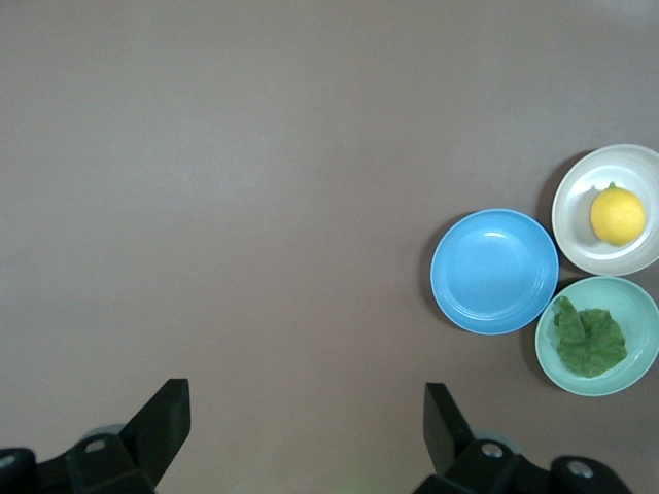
Q: To set a sponge in the opposite half of the image from the plate at <495, 261>, should the robot put it in the left or right half?
A: left
Q: Scanning the photo from its right edge to its left, does the centre come after or before the lemon?
A: after
